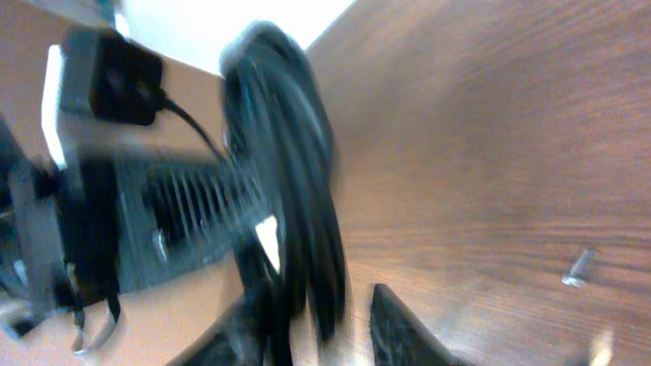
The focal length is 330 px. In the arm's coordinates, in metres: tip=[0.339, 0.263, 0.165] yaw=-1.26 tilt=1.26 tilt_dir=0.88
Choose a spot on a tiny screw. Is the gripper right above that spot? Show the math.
Tiny screw: at (575, 278)
Going straight down, the gripper lands at: (611, 330)
Error right in the picture ~ -0.008 m
Error up in the picture ~ 0.028 m
Picture right, in the arm's axes = (cos(yaw), sin(yaw)) = (cos(-1.26), sin(-1.26)) = (0.306, -0.952)
Picture up, in the arm's axes = (-sin(yaw), cos(yaw)) = (0.952, 0.306)
Move = error right * picture right + error up * picture up = -0.008 * (0.306, -0.952) + 0.028 * (0.952, 0.306) = (0.024, 0.016) m
New position = tip + move = (0.339, 0.263) + (0.024, 0.016) = (0.363, 0.279) m
Distance to move = sqrt(0.024**2 + 0.016**2) = 0.029 m
Lined up (within 0.02 m)? 0.029 >= 0.02, so no
